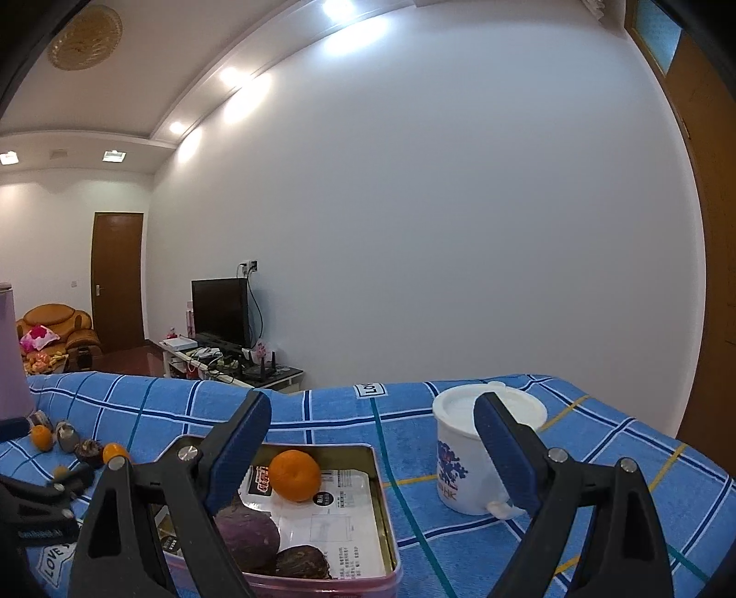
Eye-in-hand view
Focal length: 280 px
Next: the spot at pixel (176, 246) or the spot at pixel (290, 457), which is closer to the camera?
spot at pixel (290, 457)

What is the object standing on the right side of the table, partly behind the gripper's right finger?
A white lidded cup with a blue design

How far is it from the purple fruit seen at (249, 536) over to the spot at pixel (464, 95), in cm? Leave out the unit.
154

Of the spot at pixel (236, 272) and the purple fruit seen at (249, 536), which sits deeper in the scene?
spot at pixel (236, 272)

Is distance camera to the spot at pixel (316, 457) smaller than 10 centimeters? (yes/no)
no

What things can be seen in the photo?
There is a table with a blue checked cloth, a tray with an orange fruit and dark purple and brown items, a white lidded cup, and behind them a TV on a stand, a brown armchair and wooden doors.

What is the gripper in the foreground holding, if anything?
Nothing, its jaws are open

